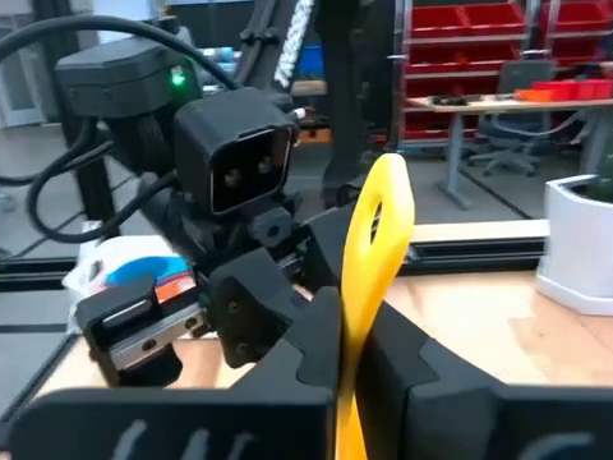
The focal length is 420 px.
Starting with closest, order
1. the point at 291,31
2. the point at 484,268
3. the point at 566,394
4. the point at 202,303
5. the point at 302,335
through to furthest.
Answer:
the point at 566,394 → the point at 302,335 → the point at 202,303 → the point at 291,31 → the point at 484,268

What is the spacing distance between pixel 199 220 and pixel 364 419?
14.0 centimetres

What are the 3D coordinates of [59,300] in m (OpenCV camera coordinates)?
(-1.353, 0.388, 2.209)

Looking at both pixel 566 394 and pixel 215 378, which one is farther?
pixel 215 378

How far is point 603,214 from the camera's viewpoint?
436mm

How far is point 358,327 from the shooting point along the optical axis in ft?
0.27

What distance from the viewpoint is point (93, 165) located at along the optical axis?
51.3 centimetres

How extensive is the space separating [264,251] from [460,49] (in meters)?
4.03

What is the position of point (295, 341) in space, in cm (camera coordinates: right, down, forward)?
(-0.2, 2.0, 7.3)

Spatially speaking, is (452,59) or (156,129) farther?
(452,59)

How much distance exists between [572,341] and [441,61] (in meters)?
3.71

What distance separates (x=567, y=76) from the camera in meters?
3.37

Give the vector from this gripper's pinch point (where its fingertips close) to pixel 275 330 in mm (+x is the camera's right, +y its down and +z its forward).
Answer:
(-21, 22, 58)

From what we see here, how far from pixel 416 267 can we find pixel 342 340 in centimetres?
51.8

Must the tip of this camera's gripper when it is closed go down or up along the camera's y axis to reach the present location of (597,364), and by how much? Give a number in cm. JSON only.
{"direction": "down", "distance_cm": 11.3}

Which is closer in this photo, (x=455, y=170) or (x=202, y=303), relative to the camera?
(x=202, y=303)

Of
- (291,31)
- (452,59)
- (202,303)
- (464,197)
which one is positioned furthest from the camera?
(452,59)

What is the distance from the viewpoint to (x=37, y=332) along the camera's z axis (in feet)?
6.36

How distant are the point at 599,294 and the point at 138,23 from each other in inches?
20.74

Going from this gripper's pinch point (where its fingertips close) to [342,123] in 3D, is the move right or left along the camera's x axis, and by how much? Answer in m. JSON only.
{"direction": "right", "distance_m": 0.035}

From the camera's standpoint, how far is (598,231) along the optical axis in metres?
0.45

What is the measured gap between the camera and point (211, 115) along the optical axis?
176 millimetres

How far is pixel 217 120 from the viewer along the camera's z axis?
0.17 m

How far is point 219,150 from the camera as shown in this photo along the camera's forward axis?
166 millimetres

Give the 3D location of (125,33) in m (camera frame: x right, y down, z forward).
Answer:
(-0.090, -0.097, 0.202)

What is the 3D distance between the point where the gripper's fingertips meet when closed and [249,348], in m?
0.08

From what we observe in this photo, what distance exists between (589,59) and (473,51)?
1045mm
